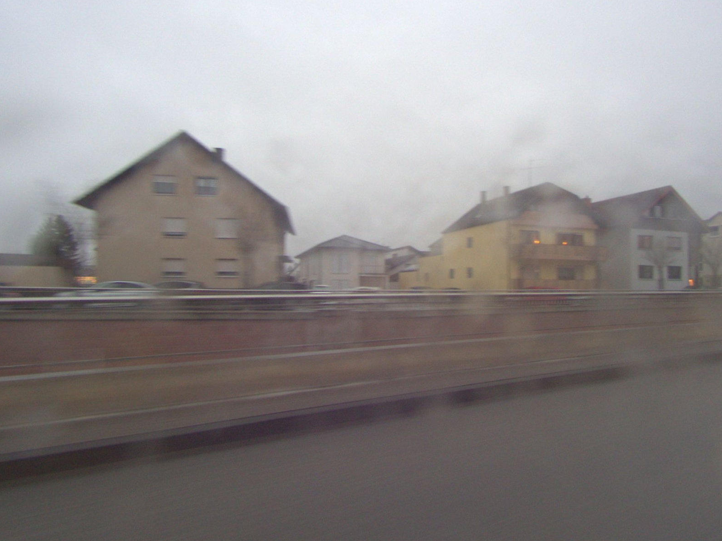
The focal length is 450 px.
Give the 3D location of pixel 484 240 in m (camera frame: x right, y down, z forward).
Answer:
(11.19, -2.62, 40.56)

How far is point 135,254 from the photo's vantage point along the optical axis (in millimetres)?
30569

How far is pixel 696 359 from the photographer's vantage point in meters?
7.78

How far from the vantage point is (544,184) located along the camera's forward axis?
38.6m

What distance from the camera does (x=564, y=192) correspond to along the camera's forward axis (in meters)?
38.3

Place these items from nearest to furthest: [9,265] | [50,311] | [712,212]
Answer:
1. [50,311]
2. [9,265]
3. [712,212]

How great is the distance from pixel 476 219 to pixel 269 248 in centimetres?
2074

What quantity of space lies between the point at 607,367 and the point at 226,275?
27.7m

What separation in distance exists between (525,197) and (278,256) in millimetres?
21583

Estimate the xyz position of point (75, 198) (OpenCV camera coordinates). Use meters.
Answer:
(-9.94, -2.42, 15.85)

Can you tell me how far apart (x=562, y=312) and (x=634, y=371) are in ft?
4.52

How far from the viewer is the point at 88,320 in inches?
169

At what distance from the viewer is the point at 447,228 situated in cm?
4776

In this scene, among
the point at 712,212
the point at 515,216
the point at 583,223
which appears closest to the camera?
the point at 515,216

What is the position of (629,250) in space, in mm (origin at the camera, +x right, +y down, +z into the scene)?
(25002, -1806, 41562)

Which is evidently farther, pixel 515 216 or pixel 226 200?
pixel 515 216

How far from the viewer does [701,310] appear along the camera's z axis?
10.1 metres

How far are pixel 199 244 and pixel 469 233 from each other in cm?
2483

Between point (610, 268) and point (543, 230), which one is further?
point (610, 268)

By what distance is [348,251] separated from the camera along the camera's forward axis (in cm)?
5431

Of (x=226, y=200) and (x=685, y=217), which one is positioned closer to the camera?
(x=226, y=200)

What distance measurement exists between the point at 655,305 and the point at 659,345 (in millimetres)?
1012

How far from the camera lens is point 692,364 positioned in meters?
7.45
